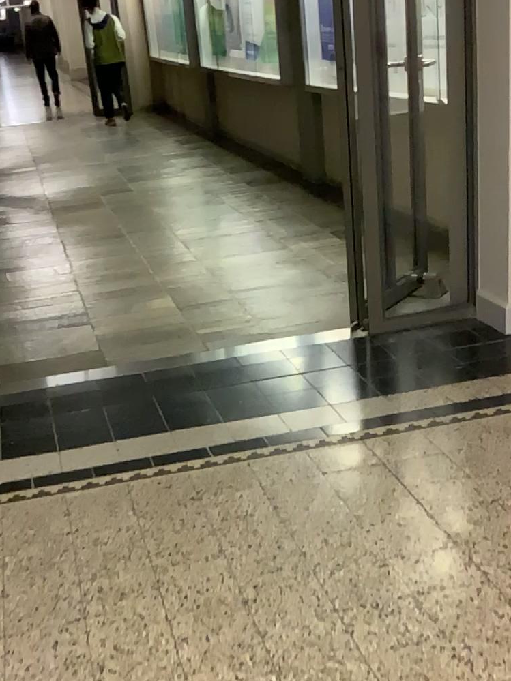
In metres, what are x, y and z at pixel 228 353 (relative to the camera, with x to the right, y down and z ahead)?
(-0.12, 0.06, 4.73)

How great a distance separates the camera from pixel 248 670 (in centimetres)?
240

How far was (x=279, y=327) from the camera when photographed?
5.01 metres

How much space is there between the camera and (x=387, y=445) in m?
3.60

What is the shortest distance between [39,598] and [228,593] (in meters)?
0.51

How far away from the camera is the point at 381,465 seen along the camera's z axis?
3.45 m

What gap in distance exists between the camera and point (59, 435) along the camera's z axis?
4.02 metres

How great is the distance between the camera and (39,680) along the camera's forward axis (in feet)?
7.99

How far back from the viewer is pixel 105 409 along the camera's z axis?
13.8 feet

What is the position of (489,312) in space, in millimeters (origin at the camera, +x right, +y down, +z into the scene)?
(1001, -117, 4710)

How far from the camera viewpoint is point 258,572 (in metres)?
2.85

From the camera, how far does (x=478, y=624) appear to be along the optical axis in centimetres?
250

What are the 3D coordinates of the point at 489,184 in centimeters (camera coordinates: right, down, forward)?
(96, -63, 455)
